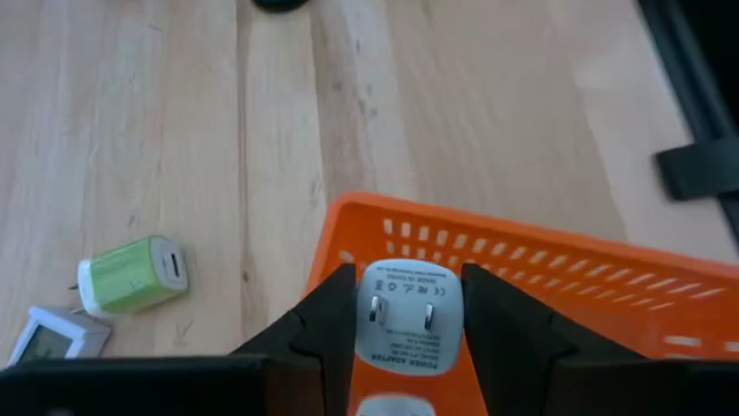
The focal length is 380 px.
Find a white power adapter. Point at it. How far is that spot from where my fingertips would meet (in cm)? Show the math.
Where the fingertips would meet: pixel (407, 277), depth ≈ 11.0 cm
White power adapter: pixel (403, 321), depth ≈ 9.4 cm
Forward = object depth − fingertip depth = 9.4 − 11.0 = -1.6 cm
Right of the fingertips ≈ -0.2 cm
Down from the fingertips ≈ 0.9 cm
Total distance = √(forward² + right² + down²) = √((-1.6)² + (-0.2)² + 0.9²) = 1.8 cm
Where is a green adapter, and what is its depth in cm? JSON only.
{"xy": [132, 275], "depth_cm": 15.8}
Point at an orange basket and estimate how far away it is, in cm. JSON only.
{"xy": [543, 283], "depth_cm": 15.3}
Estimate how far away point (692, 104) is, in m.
0.182
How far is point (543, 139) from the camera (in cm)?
18.5
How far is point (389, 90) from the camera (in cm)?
20.4
